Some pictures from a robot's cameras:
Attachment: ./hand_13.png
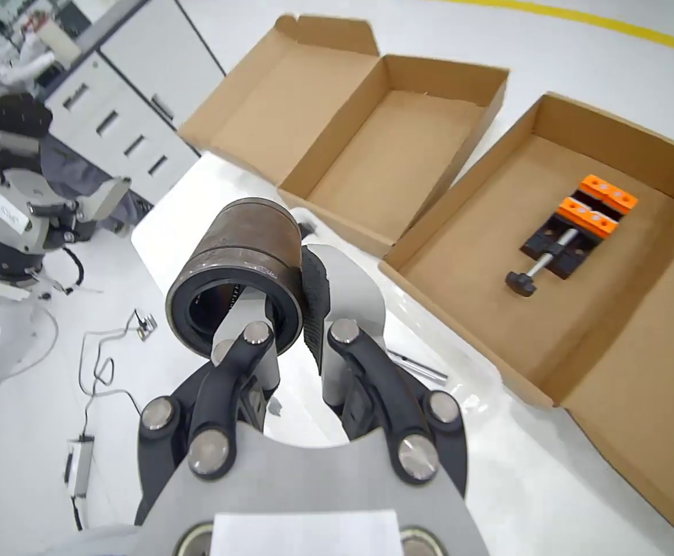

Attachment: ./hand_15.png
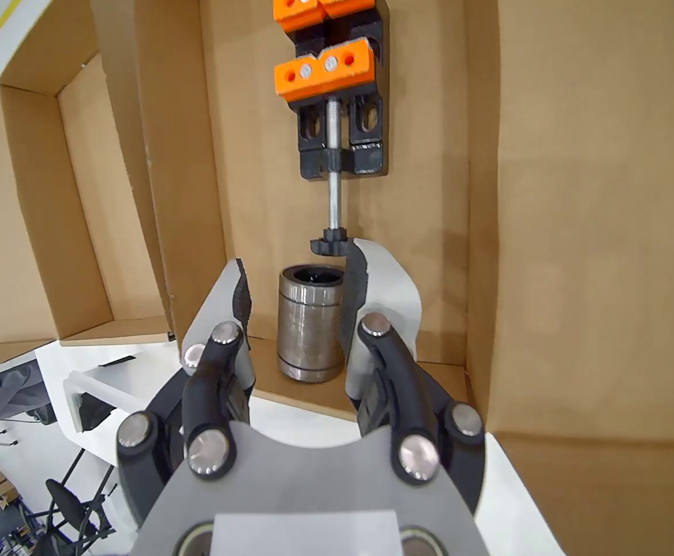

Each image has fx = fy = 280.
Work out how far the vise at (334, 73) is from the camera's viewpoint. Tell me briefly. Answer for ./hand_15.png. It's about 0.5 feet away.
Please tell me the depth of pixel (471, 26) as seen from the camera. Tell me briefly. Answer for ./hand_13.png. It's roughly 4.8 feet from the lens.
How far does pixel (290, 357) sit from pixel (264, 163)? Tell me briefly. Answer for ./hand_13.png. Just about 1.0 feet.
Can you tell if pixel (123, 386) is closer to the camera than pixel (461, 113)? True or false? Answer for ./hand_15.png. False.
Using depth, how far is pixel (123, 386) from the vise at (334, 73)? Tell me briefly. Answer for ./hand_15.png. approx 0.9 feet
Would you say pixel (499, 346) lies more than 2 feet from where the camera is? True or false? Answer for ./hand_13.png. False.
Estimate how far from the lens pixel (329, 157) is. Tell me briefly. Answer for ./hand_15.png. 0.5 feet from the camera.
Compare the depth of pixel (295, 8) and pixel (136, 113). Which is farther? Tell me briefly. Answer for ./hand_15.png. Pixel (136, 113), by depth.
